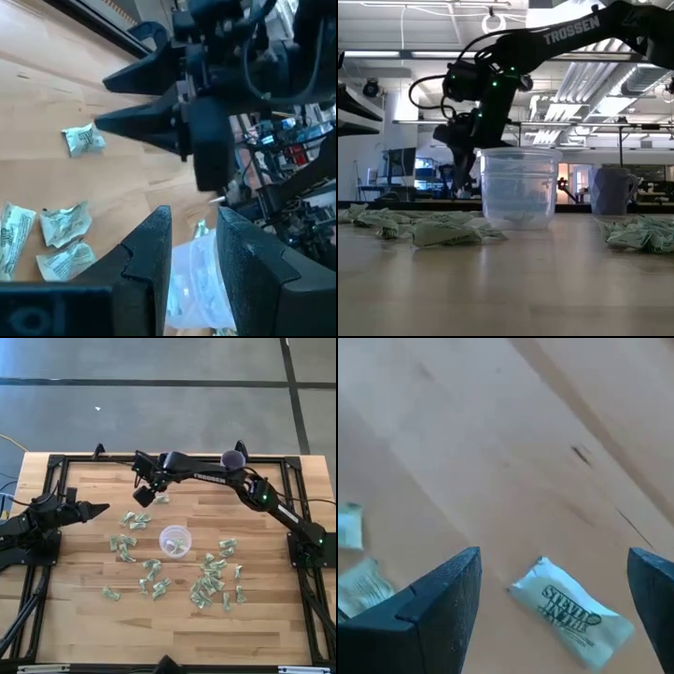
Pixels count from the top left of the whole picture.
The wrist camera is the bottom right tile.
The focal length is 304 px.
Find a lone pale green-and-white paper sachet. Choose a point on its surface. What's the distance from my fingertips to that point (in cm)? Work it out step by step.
Where the fingertips would meet: pixel (559, 558), depth ≈ 10.9 cm
Lone pale green-and-white paper sachet: pixel (570, 611), depth ≈ 15.3 cm
Ahead = object depth - fingertip depth = 15.3 - 10.9 = 4.4 cm
Right of the fingertips ≈ 1.0 cm
Down from the fingertips ≈ 3.5 cm
Distance = √(ahead² + right² + down²) = √(4.4² + 1.0² + 3.5²) = 5.7 cm
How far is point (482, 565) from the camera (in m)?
0.162
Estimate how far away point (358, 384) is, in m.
0.167
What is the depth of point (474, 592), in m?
0.096
